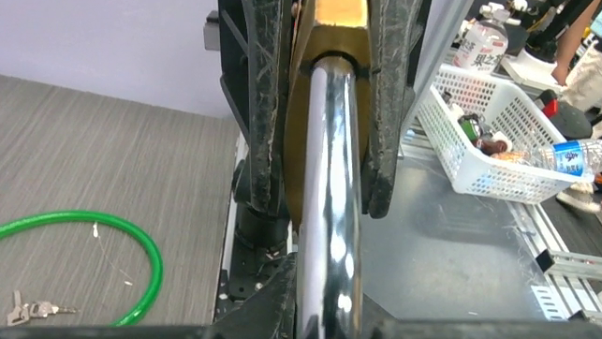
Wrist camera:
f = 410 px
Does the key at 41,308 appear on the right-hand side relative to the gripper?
No.

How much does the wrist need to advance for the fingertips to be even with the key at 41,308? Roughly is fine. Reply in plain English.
The forward distance from the fingertips along the gripper's axis to the key at 41,308 is 10 centimeters.

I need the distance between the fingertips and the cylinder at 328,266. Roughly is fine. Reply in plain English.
The cylinder at 328,266 lies roughly 9 centimeters from the fingertips.

